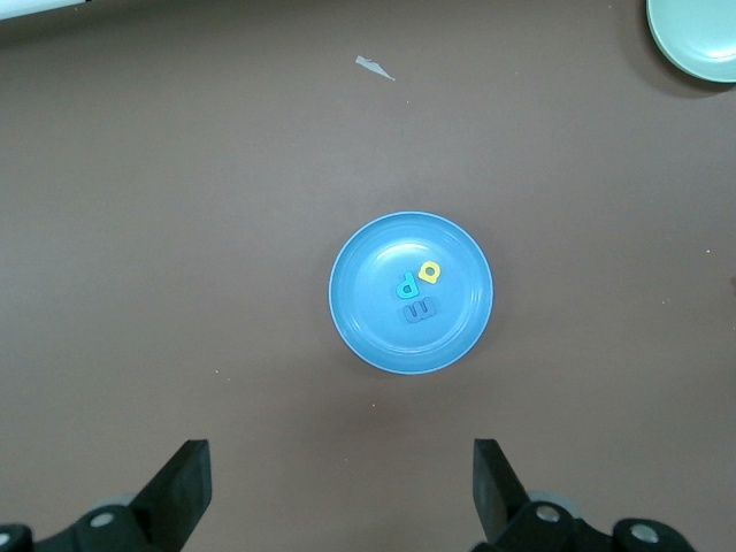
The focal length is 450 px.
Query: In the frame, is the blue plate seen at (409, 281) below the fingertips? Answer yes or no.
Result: No
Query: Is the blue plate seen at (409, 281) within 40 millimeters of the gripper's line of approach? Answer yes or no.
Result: No
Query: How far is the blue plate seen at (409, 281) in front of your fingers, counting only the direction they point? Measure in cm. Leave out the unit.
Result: 38.9
